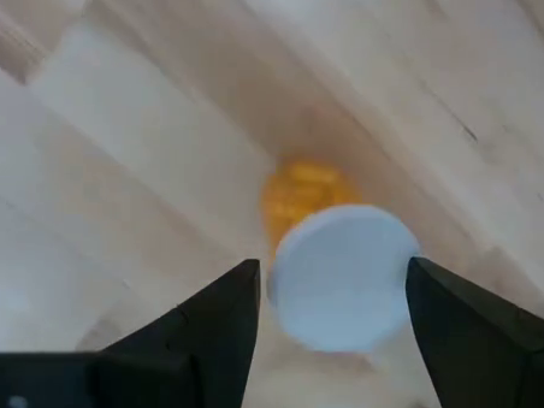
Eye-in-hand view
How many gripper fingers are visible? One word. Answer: Two
Find the depth of the spot at (250, 394). Measure in cm. Answer: That's 19.7 centimetres.
Can you tell how far the spot at (450, 47) is from the camera? Measure in cm. Answer: Its depth is about 14.8 centimetres.
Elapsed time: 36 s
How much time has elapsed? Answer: 36 seconds
Going by depth from the camera, is the spot at (508, 259) the nearer one relative to the small orange white-capped bottle at (337, 261)? Answer: no
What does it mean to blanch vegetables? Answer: Boil briefly, then cool in ice water
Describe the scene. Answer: A blurry view looks down at an orange bottle with a round white cap on a light wooden surface. Two black gripper fingers reach in from the bottom, one on each side of the cap.
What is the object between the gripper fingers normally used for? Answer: Holding pills or medicine
The spot at (368, 252) closer than the spot at (412, 165)? Answer: yes
